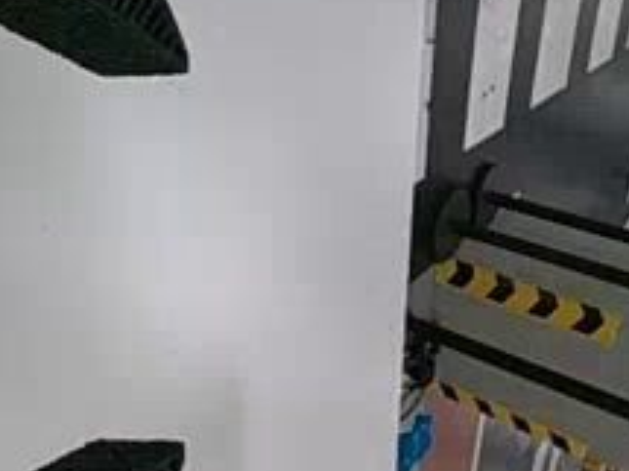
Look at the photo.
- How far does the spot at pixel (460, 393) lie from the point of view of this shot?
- 2.89 metres.
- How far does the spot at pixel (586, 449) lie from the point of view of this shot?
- 2.57 metres.
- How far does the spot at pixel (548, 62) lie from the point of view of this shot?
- 3.09 metres.
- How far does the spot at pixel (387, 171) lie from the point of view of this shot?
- 0.60 metres.
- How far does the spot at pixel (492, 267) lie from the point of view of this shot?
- 2.71 metres.
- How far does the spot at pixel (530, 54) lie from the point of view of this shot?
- 2.86 metres.
